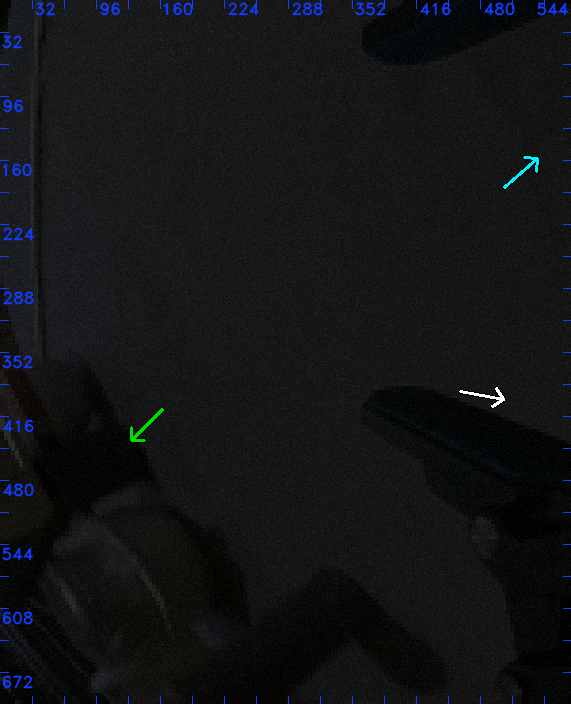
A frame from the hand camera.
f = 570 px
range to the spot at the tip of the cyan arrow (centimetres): 23.0
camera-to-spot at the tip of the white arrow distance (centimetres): 28.7
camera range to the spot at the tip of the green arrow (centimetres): 58.3
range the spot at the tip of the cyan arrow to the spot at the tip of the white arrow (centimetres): 12.5
